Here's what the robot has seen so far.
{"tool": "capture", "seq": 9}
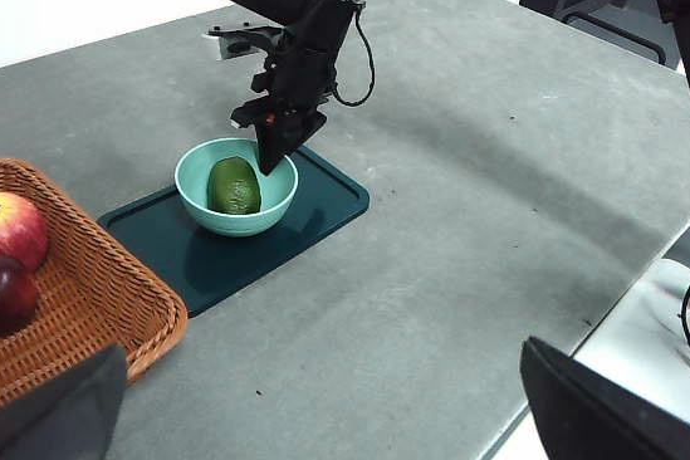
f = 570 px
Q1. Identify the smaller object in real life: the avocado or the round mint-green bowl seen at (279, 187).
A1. The avocado.

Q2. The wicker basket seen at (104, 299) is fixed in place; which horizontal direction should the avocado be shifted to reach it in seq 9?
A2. Left.

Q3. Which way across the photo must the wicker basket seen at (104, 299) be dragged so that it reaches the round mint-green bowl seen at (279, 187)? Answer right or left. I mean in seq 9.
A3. Right.

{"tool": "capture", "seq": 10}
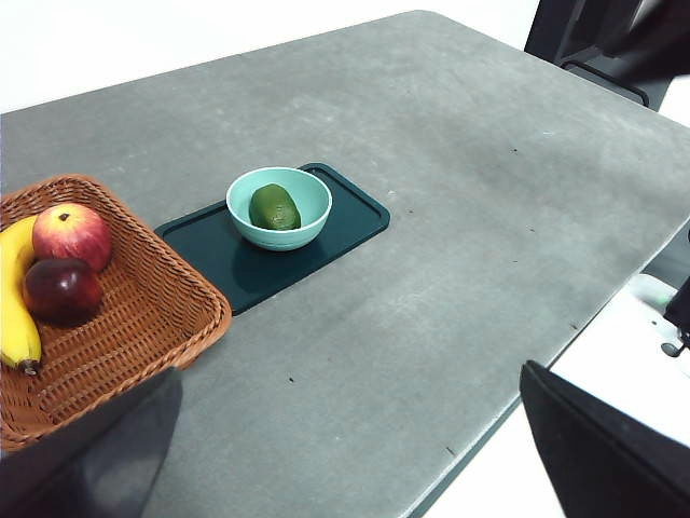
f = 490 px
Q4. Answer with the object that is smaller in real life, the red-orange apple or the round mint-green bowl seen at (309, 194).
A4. The red-orange apple.

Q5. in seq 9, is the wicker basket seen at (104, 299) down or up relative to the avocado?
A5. Down.

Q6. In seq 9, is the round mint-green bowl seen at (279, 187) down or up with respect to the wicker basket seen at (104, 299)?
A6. Up.

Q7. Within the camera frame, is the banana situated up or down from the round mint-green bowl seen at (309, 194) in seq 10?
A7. Down.

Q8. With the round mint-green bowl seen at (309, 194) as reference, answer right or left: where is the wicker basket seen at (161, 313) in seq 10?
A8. Left.

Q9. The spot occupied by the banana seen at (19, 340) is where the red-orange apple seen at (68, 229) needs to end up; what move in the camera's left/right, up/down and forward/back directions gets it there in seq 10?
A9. Left 0.010m, then down 0.098m, then back 0.055m.

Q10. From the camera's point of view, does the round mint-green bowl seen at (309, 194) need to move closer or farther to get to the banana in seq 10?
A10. Closer.

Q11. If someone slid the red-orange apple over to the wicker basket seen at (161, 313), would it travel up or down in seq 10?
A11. Down.

